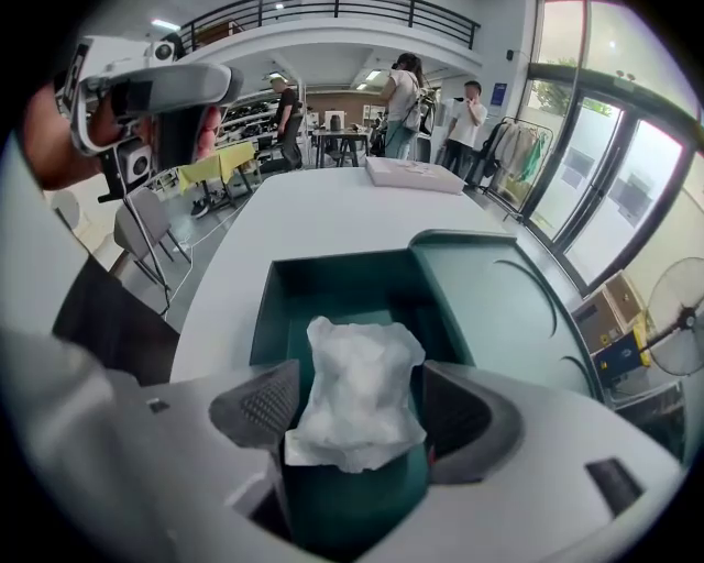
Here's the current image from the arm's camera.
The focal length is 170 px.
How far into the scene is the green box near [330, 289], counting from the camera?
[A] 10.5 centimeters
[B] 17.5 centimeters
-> [B] 17.5 centimeters
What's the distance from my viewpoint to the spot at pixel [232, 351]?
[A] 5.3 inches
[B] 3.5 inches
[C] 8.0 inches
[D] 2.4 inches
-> [A] 5.3 inches
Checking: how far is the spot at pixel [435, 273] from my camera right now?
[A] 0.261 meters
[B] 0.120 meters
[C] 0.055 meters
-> [B] 0.120 meters
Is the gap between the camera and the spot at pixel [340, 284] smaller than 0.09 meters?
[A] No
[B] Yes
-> [A] No
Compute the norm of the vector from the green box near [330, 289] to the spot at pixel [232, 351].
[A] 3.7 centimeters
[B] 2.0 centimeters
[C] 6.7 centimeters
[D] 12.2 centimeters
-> [D] 12.2 centimeters
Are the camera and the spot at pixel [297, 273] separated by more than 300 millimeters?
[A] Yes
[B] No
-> [B] No
